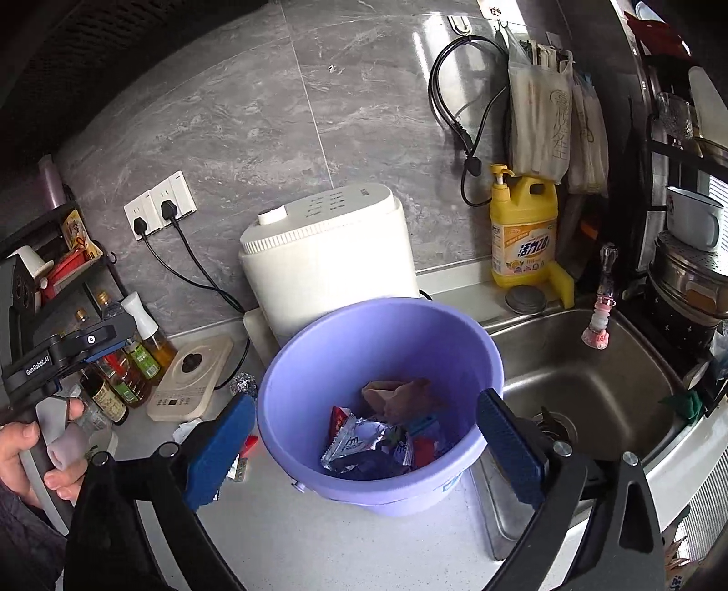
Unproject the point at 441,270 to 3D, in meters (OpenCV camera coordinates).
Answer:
(0.153, -0.082, 0.538)

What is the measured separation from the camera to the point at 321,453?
0.861 feet

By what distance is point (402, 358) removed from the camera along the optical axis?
306 millimetres

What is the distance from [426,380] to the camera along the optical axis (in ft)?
0.980

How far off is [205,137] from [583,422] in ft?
2.847

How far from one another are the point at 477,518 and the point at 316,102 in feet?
1.990

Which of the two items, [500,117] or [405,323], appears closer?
[405,323]

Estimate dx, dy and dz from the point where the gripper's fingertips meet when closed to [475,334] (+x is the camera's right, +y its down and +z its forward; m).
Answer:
(0.089, -0.018, 0.084)

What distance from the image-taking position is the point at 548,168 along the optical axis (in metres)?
0.355

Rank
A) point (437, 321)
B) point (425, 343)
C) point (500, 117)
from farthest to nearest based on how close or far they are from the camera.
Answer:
1. point (500, 117)
2. point (425, 343)
3. point (437, 321)

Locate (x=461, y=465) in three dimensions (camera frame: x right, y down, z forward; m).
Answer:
(0.056, 0.088, 0.137)

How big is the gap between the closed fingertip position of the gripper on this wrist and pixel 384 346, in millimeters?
174

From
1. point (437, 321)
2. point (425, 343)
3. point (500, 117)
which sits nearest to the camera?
point (437, 321)

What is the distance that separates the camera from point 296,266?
0.880 ft

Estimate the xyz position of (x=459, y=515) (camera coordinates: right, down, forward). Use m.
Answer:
(0.100, 0.213, 0.223)

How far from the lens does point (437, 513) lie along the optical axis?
9.12 inches

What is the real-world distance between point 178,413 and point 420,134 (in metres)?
0.645

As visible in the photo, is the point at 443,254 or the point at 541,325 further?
the point at 443,254

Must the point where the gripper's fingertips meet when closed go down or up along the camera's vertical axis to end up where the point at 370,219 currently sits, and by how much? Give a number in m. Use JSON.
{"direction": "up", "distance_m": 0.125}

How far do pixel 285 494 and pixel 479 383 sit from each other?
266 millimetres

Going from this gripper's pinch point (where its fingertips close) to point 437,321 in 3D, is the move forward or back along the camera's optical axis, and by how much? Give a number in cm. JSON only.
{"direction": "forward", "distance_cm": 12.7}

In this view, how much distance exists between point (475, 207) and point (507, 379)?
1.113ft

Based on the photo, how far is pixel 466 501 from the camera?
23.4 centimetres

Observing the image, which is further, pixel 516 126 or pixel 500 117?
pixel 500 117

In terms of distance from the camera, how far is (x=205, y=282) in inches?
20.39

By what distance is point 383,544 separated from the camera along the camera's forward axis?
21.6 cm

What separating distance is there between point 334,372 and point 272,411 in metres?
0.102
